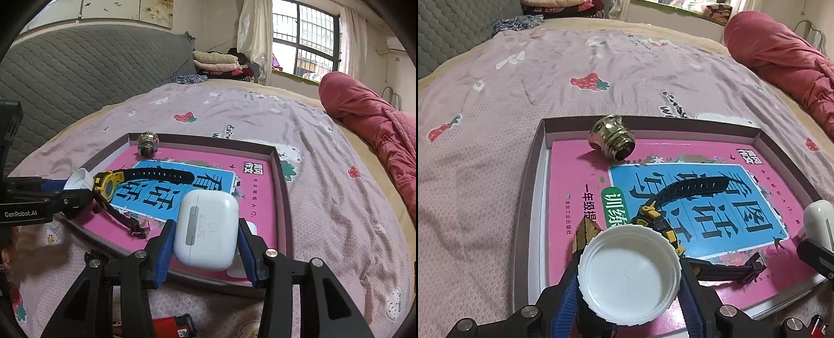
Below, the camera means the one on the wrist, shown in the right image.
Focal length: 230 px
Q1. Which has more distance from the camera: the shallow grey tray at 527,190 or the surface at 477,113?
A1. the surface at 477,113

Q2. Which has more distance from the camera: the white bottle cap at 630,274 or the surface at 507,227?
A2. the surface at 507,227

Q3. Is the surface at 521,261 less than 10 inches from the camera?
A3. yes

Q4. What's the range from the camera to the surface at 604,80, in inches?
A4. 16.3 inches

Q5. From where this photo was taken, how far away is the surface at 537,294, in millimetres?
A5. 121 millimetres

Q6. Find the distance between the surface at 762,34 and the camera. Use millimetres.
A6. 714 millimetres

